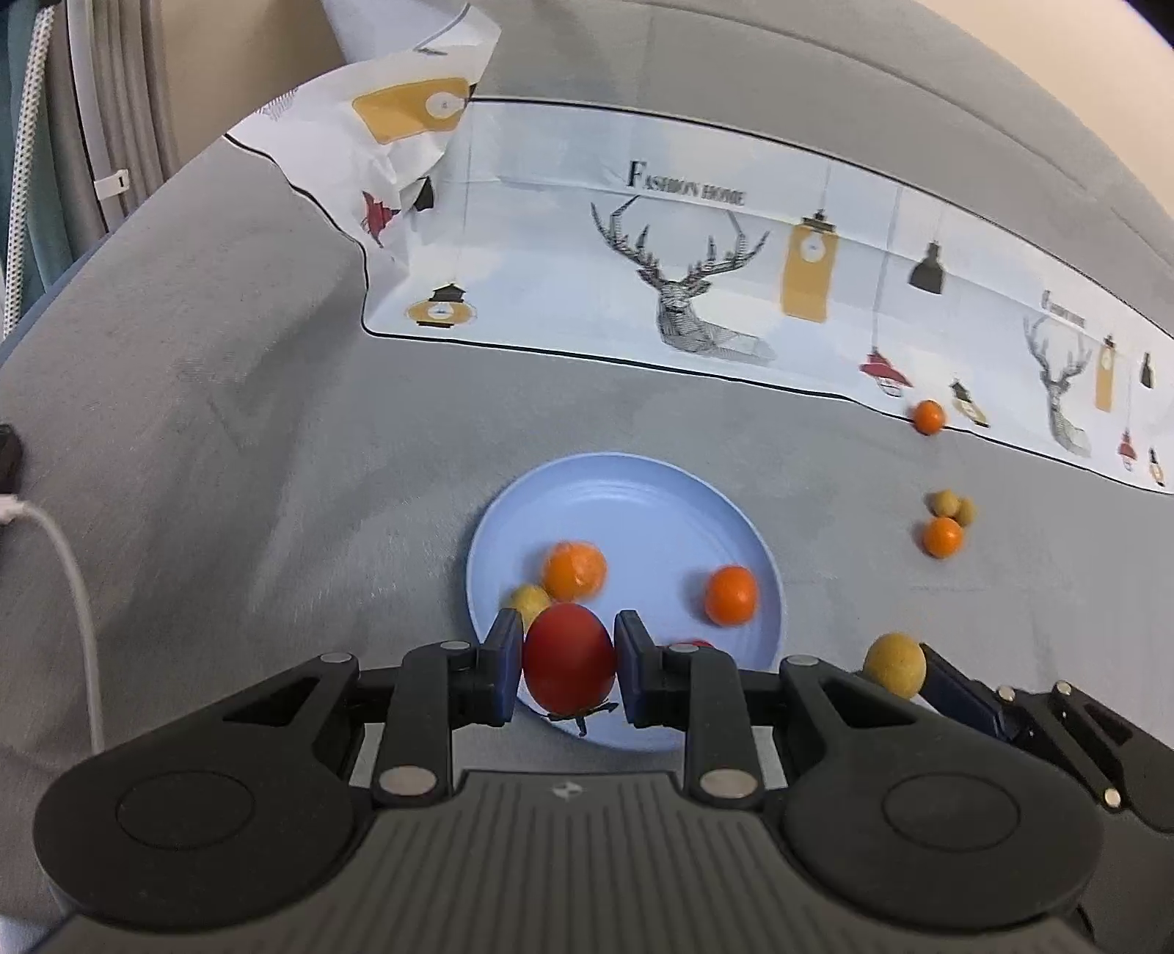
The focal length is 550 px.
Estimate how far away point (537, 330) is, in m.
0.479
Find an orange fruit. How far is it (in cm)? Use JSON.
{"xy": [577, 568], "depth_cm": 30.3}
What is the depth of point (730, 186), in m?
0.491
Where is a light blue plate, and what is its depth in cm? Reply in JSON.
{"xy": [662, 528], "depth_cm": 36.2}
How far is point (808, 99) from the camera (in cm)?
42.1
